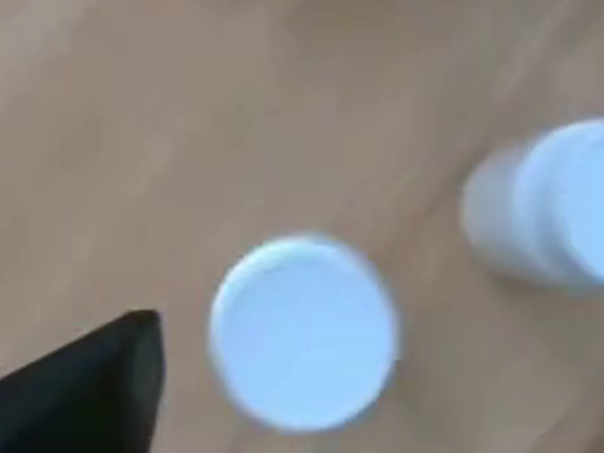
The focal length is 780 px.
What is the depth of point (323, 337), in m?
0.149
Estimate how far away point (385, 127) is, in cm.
22.1
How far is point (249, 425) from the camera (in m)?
0.216
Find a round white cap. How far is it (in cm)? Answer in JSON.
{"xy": [304, 313], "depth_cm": 14.8}
